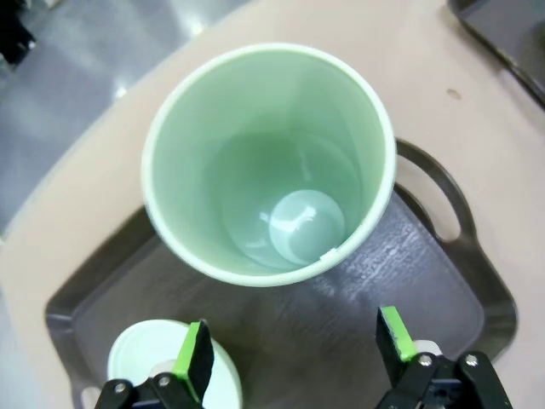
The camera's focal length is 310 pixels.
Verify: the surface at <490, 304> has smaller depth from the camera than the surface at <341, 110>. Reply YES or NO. NO
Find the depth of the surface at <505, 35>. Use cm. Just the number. 25.7
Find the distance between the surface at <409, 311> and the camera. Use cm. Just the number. 23.6
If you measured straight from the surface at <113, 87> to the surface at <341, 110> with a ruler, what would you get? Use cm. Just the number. 158.3
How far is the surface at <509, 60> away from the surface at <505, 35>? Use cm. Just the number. 4.6
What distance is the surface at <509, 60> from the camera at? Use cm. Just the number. 25.2
